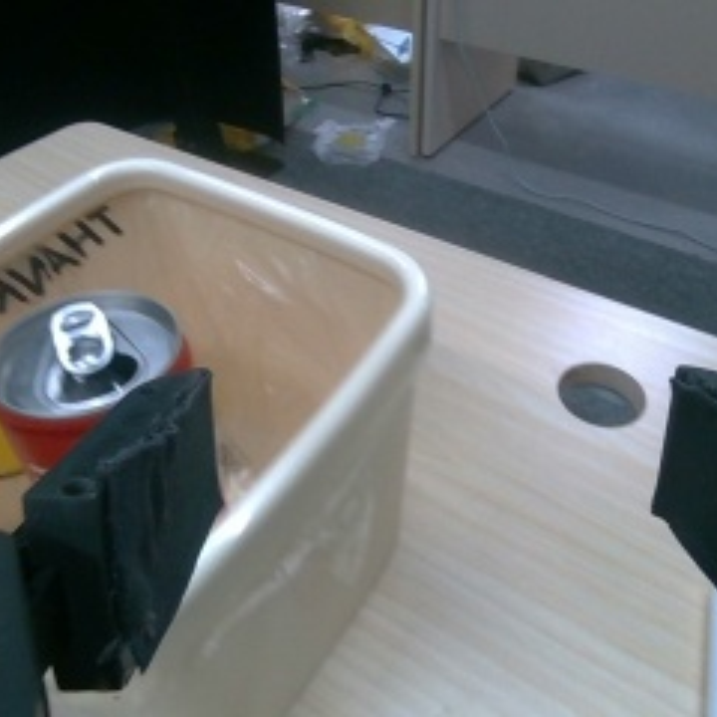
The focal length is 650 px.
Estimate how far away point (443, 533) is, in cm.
31.5
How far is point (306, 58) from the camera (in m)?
2.392
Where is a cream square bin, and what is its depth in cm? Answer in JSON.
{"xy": [297, 300], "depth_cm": 26.5}
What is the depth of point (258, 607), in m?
0.176
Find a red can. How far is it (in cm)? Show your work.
Pixel: (100, 342)
Endpoints: (0, 420), (157, 305)
Apparent size = √((157 - 0)² + (420 - 305)²) = 195 px
Physical size ≈ 5.4 cm
Depth = focal length · physical size / apparent size = 650 · 5.4 / 195 = 18.0 cm
